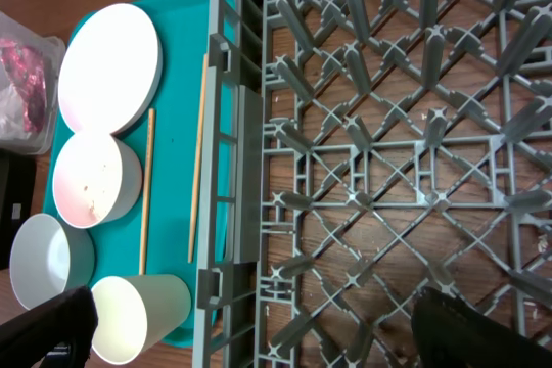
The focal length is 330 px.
1. Suppose the picture is shown in a mirror. Does the teal tray at [179, 16] then appear on the right?
Yes
2. Ignoring the half of the frame that the part of the teal tray at [179, 16] is in, which half remains to look at, right or left?
Right
